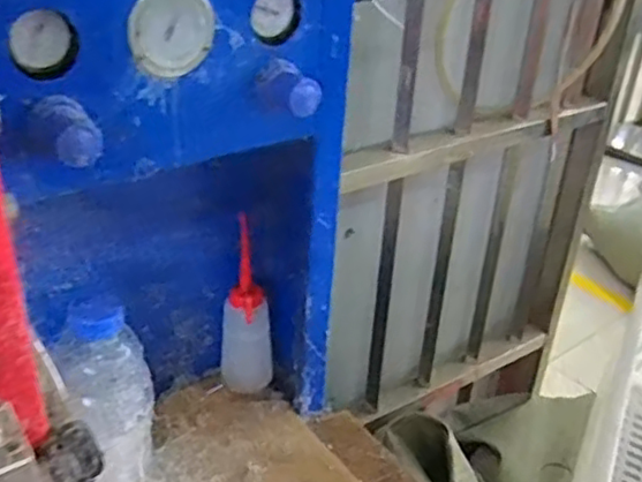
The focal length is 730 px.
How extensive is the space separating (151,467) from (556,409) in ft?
1.66

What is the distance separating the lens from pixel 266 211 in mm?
701

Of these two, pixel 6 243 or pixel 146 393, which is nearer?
pixel 6 243

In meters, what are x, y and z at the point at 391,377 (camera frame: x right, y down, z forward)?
(0.099, 0.192, 1.037)

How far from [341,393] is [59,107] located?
2.271ft

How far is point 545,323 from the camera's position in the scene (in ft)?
3.91

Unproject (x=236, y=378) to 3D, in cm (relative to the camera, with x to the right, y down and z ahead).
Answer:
(-8.4, 13.8, 73.1)

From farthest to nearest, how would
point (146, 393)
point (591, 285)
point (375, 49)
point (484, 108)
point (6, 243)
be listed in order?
point (591, 285) > point (484, 108) > point (375, 49) > point (146, 393) > point (6, 243)

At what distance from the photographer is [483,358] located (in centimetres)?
118.0

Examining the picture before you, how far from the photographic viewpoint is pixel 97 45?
437 millimetres

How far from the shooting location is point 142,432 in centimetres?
62.2

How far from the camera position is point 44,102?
42.7cm

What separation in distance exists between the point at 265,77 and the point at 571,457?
632mm

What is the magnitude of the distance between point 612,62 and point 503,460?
0.53 m

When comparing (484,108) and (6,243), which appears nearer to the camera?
(6,243)

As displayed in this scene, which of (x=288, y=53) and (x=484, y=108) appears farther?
(x=484, y=108)

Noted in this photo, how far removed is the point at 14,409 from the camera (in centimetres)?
27.6

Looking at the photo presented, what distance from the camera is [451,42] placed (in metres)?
0.86

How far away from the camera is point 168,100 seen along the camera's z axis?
1.577 feet

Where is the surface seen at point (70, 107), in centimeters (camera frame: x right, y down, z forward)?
(-15.1, -8.0, 43.6)

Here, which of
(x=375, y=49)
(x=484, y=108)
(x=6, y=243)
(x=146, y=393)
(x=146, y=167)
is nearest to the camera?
(x=6, y=243)

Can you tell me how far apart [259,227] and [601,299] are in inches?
61.56

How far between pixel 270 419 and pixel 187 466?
95 mm
